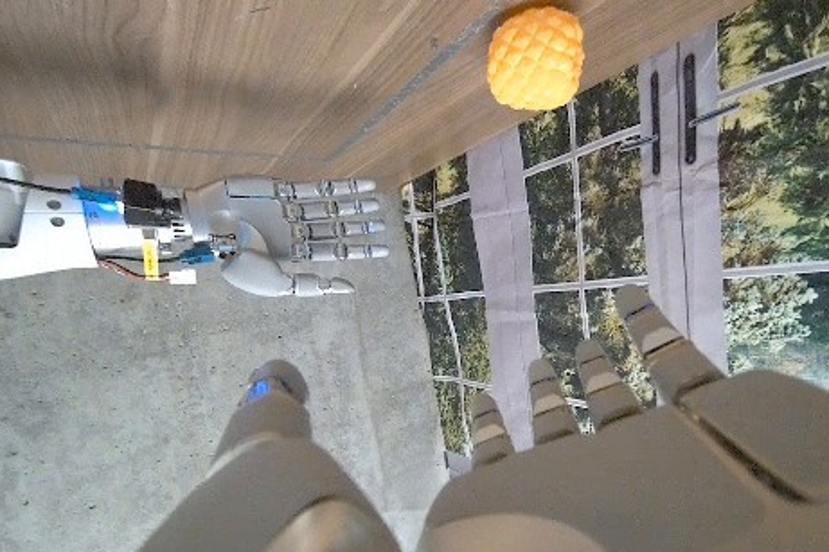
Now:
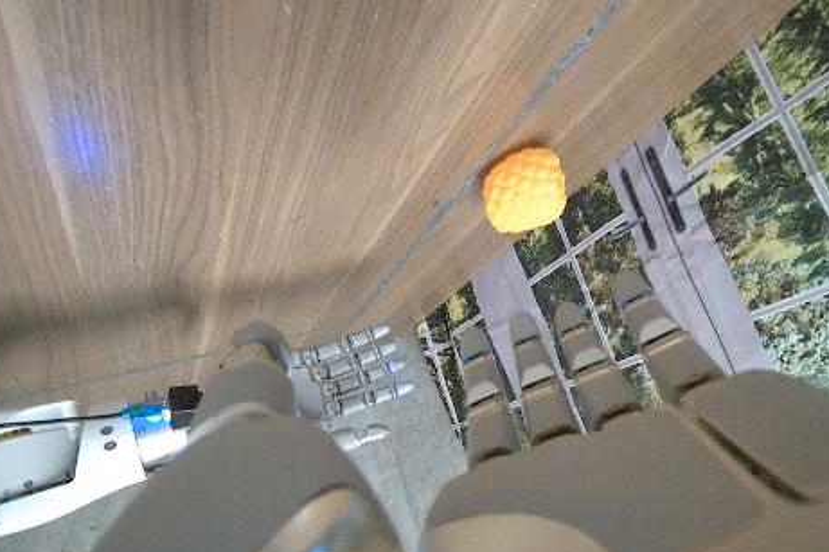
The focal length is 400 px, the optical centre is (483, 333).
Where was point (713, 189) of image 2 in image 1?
[737, 126]
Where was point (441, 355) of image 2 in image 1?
[421, 224]
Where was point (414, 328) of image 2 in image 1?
[399, 187]
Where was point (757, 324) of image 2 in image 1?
[726, 283]
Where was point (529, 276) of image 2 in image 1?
[526, 165]
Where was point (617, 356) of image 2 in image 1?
[588, 276]
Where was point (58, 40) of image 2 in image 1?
out of view
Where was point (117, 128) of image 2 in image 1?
out of view
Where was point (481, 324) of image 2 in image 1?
[466, 203]
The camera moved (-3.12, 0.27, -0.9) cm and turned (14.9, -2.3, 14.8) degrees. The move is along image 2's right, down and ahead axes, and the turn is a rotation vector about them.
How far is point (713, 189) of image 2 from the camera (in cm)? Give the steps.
Same point in image 1: (737, 126)
Lens distortion: small, but non-square pixels can throw off triangulation
Depth ≈ 52.7 cm
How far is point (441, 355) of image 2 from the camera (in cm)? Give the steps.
Same point in image 1: (421, 224)
Lens distortion: small, but non-square pixels can throw off triangulation
Depth ≈ 102.8 cm
